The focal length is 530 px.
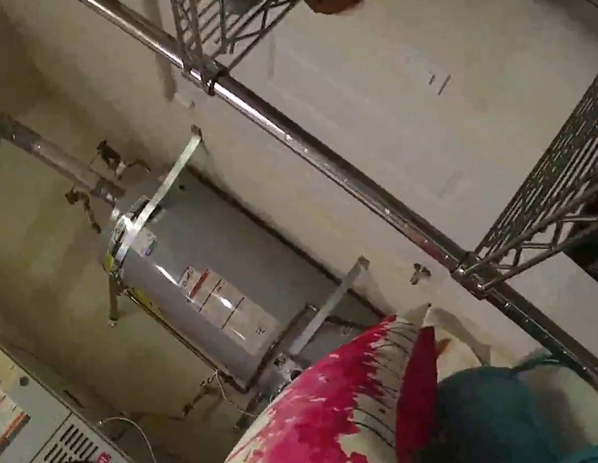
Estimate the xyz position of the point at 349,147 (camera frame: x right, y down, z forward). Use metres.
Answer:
(0.152, -0.258, 1.623)

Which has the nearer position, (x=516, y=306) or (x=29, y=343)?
(x=516, y=306)

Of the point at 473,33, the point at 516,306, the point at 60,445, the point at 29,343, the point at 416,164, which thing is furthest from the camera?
the point at 29,343

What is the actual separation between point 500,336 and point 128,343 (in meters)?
1.817

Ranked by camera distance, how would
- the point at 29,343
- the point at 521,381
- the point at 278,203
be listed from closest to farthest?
1. the point at 521,381
2. the point at 278,203
3. the point at 29,343

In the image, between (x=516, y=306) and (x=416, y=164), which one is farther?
(x=416, y=164)

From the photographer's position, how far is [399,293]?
2.137 meters

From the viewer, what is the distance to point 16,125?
2405mm

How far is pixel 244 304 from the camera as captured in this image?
2187mm

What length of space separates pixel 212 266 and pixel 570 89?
1.606m

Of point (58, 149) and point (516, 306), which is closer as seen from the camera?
point (516, 306)

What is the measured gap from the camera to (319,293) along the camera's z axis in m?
2.263

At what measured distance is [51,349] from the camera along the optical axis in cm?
260.7

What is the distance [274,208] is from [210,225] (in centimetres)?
29.6

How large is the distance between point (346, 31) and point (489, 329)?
121.1cm

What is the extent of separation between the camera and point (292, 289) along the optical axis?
7.381 ft

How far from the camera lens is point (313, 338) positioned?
2112 mm

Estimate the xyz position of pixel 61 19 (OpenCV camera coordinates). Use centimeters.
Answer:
(-98.3, -92.1, 218.4)

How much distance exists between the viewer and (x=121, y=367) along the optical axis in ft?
8.552

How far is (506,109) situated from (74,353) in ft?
7.814

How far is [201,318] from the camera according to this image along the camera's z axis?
7.287 feet

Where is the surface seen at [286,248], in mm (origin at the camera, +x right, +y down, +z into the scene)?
(-54, 60, 2457)

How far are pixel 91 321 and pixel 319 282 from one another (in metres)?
1.272
